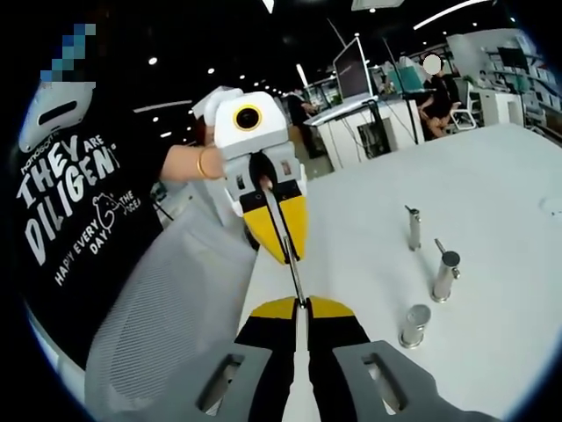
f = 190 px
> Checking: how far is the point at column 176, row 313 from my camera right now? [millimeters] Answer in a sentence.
Its depth is about 218 millimetres.
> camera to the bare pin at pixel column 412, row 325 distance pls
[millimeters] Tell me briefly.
About 104 millimetres.
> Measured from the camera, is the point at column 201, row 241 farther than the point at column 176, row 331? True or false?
true
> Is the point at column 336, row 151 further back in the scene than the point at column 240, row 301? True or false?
true
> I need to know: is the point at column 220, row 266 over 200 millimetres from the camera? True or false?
true
